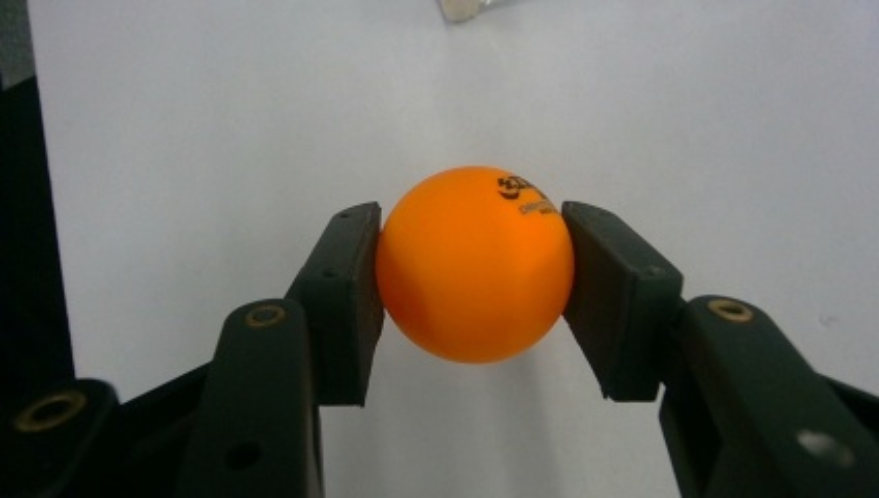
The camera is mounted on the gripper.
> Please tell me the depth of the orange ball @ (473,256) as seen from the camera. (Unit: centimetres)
9.0 cm
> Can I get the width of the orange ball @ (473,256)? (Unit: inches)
1.7 in
